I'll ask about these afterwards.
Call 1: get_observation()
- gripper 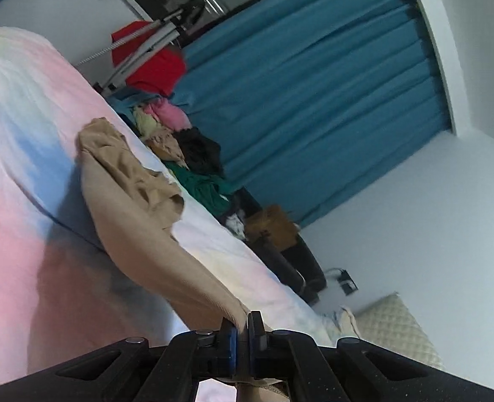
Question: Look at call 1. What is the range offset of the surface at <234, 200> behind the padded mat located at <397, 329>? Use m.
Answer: 0.35

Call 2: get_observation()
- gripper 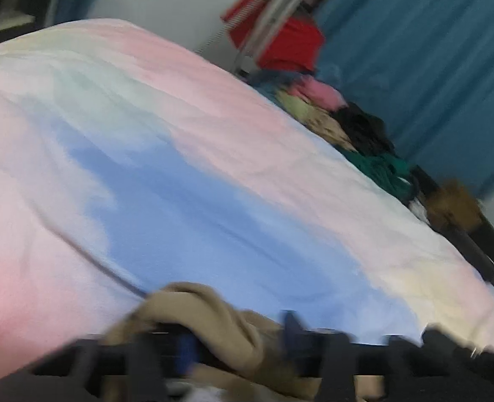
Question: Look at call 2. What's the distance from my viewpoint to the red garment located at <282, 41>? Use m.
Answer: 1.12

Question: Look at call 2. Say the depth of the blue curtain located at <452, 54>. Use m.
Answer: 1.27

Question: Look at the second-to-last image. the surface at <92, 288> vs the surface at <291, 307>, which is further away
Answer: surface at <291, 307>

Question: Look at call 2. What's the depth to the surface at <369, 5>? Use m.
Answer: 1.20

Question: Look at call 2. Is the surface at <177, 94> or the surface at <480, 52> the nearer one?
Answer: surface at <177, 94>

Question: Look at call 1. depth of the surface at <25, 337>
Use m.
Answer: 0.22

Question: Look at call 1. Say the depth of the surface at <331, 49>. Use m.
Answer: 1.77

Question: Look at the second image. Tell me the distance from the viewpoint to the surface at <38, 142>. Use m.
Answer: 0.20

